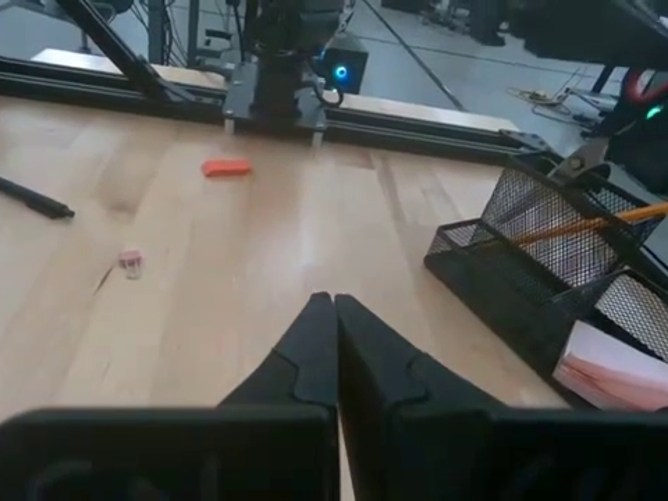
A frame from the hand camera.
[request] Range to the point at (521, 244)?
A. 21.7 centimetres
B. 39.7 centimetres
[reply] B.
[request] dist the point at (576, 375) to the point at (546, 224)?
A. 5.9 centimetres
B. 8.4 centimetres
C. 12.1 centimetres
D. 4.1 centimetres
[reply] C.
[request] Estimate how far the point at (174, 146) lies from the point at (521, 244) in the physical scene.
A. 35.6 centimetres
B. 16.5 centimetres
[reply] A.
[request] How far does the camera sit from the point at (466, 212)?
A. 49.8 centimetres
B. 19.3 centimetres
C. 31.0 centimetres
[reply] A.
